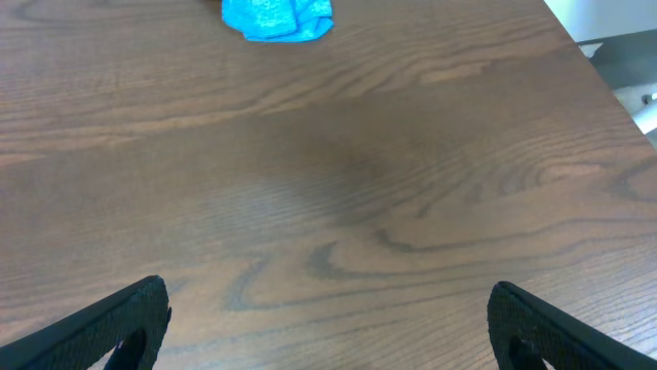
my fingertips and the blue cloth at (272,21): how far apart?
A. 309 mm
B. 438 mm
B
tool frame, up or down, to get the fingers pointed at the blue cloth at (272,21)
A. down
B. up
B
